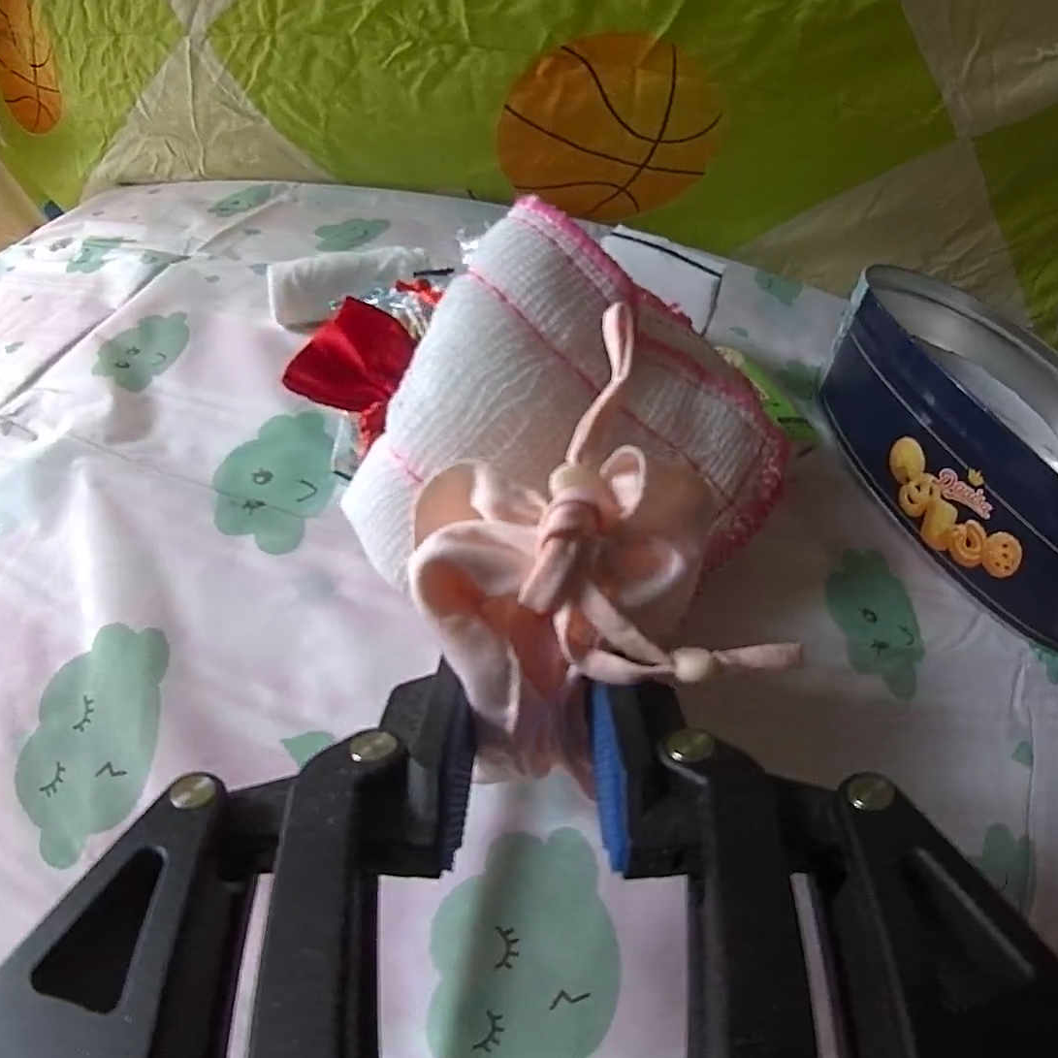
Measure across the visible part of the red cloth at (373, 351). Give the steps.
Real size ~ 3.4 cm
Opposite edges: (327, 406), (399, 321)
Size in pixels = sqrt((399 - 327)**2 + (406 - 321)**2) = 111 px
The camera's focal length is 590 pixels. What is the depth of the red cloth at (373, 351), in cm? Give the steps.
Distance = focal length * real size / size in pixels = 590 * 3.4 / 111 = 18.1 cm
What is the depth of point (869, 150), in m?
0.323
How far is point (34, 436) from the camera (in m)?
0.182
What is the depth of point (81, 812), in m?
0.100
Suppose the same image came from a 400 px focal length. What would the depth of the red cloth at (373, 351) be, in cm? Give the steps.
Distance = focal length * real size / size in pixels = 400 * 3.4 / 111 = 12.3 cm
